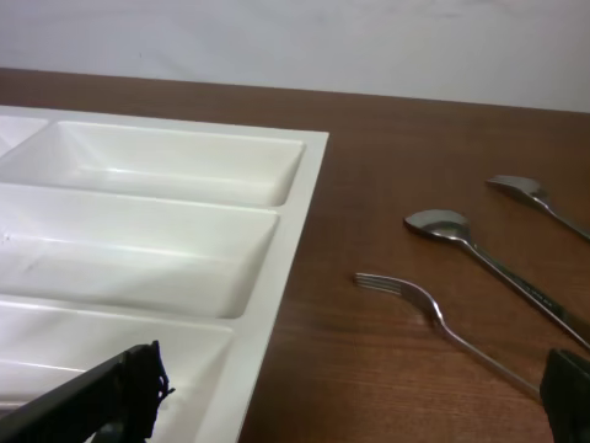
State the lateral offset of the spoon at (435, 223) with respect to the gripper tips. Tell me briefly.
Answer:
3.0 in right, approximately.
Are the gripper fingertips closer than 10 in to the fork at (523, 188)?
Answer:
No
Going 20 in along the direction the fingers point: short of the spoon at (435, 223) still?
Answer:
No
